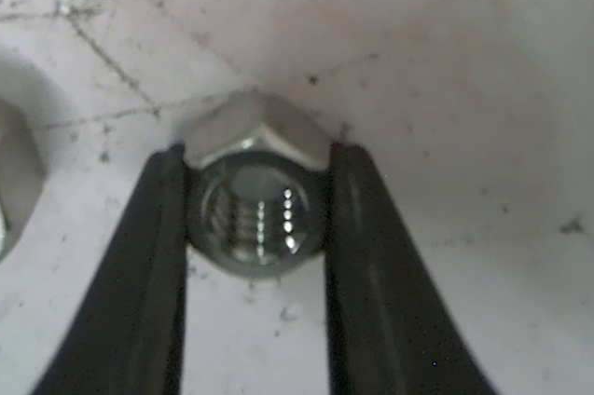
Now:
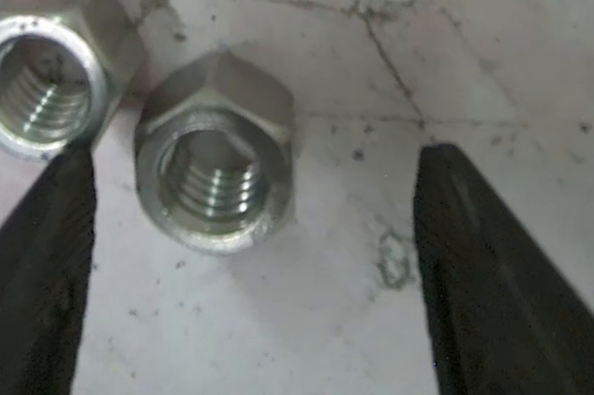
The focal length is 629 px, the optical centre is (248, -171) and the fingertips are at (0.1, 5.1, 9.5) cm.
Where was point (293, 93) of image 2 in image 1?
[22, 110]
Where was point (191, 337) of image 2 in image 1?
out of view
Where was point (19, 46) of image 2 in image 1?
out of view
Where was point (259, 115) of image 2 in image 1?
out of view
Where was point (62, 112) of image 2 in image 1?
out of view
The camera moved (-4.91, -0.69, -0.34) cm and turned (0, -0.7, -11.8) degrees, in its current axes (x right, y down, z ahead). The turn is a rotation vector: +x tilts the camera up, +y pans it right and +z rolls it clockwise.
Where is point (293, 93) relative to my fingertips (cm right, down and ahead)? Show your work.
In image 1: (22, 110)
Lens distortion: small
Corrected for the turn = (22, 110) rotated by (0, 0.7, 11.8) degrees = (-22, 58)
Shift in x = -22 − 293 = -315 px
Pixels from centre = -22 − 248 = -270 px
Depth = (focal length × move right − pixels from centre × move ahead) / shift = (629 × (-4.91) − (-270) × (-0.34)) / (-315) = (-3088.39 − 91.8) / (-315) = -3180.19 / (-315) = 10.1 cm
Right of the camera ≈ 0.7 cm
Down from the camera ≈ 4.0 cm
From the fingertips = (right, down, depth) − fingertips = (0.7, 4.0, 10.1) − (0.1, 5.1, 9.5) = (0.6, -1.1, 0.6) cm
Between the fingers? maybe
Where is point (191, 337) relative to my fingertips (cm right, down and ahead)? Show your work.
In image 1: out of view, so can't triangulate
Estimated depth ≈ 11.3 cm
Right of the camera ≈ -1.0 cm
Down from the camera ≈ 8.6 cm
From the fingertips = (right, down, depth) − fingertips = (-1.0, 8.6, 11.3) − (0.1, 5.1, 9.5) = (-1.1, 3.5, 1.8) cm
Between the fingers? no
